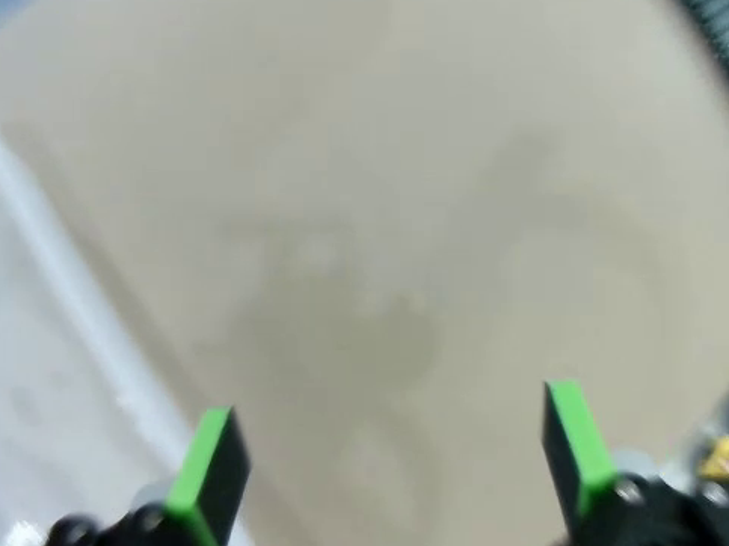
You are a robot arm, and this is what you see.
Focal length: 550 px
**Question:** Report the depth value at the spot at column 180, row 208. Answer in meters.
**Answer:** approx. 0.35 m

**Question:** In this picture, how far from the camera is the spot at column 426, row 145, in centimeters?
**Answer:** approx. 37 cm

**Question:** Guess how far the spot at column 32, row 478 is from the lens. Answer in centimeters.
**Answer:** approx. 33 cm

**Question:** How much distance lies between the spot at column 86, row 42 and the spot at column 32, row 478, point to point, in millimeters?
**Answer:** approx. 323 mm

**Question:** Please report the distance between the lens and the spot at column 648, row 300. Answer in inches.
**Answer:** approx. 15 in

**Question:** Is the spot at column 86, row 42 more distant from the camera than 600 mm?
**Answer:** no

